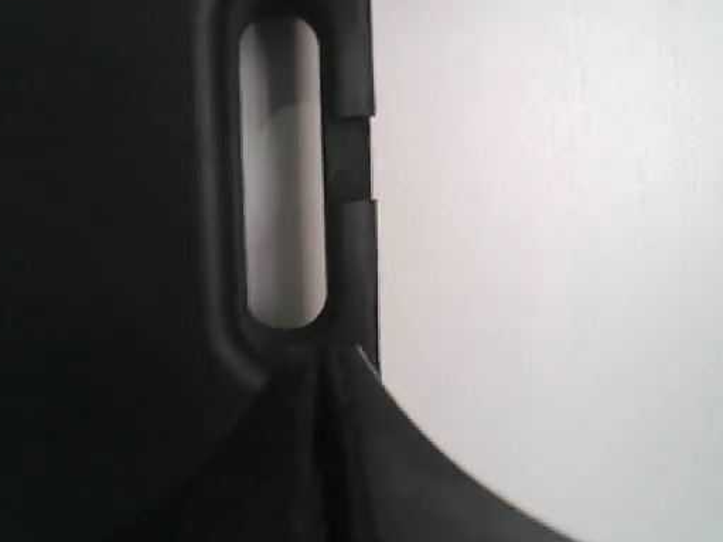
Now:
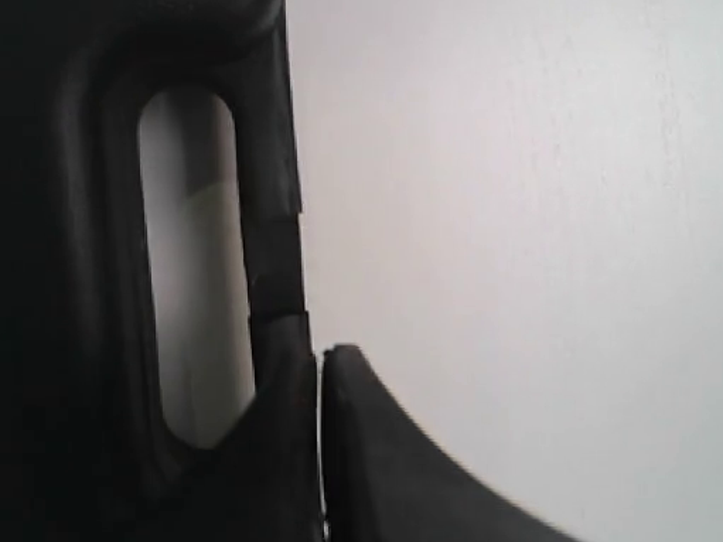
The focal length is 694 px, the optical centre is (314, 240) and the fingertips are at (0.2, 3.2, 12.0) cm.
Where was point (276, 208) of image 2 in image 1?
[355, 107]
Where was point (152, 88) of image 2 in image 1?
[255, 12]
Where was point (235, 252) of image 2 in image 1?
[312, 162]
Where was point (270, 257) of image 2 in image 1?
[346, 153]
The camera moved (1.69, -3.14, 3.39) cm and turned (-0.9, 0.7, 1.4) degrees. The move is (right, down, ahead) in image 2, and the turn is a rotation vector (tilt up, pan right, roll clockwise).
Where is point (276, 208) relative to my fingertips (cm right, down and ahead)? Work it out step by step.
In image 1: (355, 107)
Lens distortion: small
With the camera's turn undone = (355, 107) rotated by (0.9, -0.7, -1.4) degrees = (343, 95)
Shift in y = 95 - 208 = -113 px
Pixels from centre = 95 - 240 = -145 px
Depth = (focal length · move down - pixels from centre · move ahead) / shift = (694 · (-3.14) - (-145) · 3.39) / (-113) = (-2179.16 - (-491.55)) / (-113) = -1687.61 / (-113) = 14.9 cm
Right of the camera = (x - centre x) · depth / focal length = (276 - 314) · 14.9 / 694 = -0.8 cm
Down from the camera = (y - centre y) · depth / focal length = (208 - 240) · 14.9 / 694 = -0.7 cm
From the fingertips = (right, down, depth) - fingertips = (-0.8, -0.7, 14.9) - (0.2, 3.2, 12.0) = (-1.0, -3.9, 2.9) cm
Between the fingers? no
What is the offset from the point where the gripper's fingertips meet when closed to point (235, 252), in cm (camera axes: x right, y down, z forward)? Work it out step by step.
In image 1: (312, 162)
Lens distortion: small
With the camera's turn undone = (312, 162) rotated by (0.9, -0.7, -1.4) degrees = (301, 151)
Shift in y = 151 - 252 = -101 px
Pixels from centre = 151 - 240 = -89 px
Depth = (focal length · move down - pixels from centre · move ahead) / shift = (694 · (-3.14) - (-89) · 3.39) / (-101) = (-2179.16 - (-301.71)) / (-101) = -1877.45 / (-101) = 18.6 cm
Right of the camera = (x - centre x) · depth / focal length = (235 - 314) · 18.6 / 694 = -2.1 cm
Down from the camera = (y - centre y) · depth / focal length = (252 - 240) · 18.6 / 694 = 0.3 cm
From the fingertips = (right, down, depth) - fingertips = (-2.1, 0.3, 18.6) - (0.2, 3.2, 12.0) = (-2.3, -2.9, 6.6) cm
Between the fingers? no
